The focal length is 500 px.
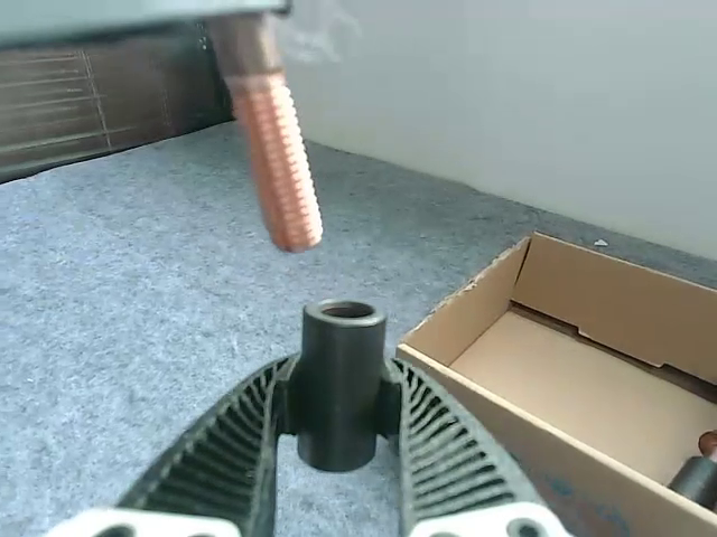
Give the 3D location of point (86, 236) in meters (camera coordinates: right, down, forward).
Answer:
(-0.254, -0.029, 0.453)

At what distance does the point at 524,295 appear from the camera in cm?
34.6

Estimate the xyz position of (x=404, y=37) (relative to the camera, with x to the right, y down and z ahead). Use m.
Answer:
(0.035, -0.242, 0.528)

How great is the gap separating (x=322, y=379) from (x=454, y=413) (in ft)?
0.092

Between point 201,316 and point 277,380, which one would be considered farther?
point 201,316

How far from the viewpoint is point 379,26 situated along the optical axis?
0.543 m

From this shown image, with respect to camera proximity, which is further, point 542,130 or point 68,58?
point 68,58

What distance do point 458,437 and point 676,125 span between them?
0.406 m

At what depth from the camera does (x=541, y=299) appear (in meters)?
0.340

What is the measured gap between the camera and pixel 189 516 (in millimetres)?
75

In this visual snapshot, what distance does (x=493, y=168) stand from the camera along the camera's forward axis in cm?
52.0

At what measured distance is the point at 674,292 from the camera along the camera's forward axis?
292 mm

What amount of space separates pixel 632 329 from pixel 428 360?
0.490ft

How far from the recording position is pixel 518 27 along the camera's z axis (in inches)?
17.68

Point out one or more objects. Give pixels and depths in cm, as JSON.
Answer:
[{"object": "black sleeve", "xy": [340, 386], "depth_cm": 10.6}]

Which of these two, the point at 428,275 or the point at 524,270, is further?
the point at 428,275

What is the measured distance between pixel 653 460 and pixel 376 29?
18.93 inches

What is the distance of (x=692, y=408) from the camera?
10.96 inches
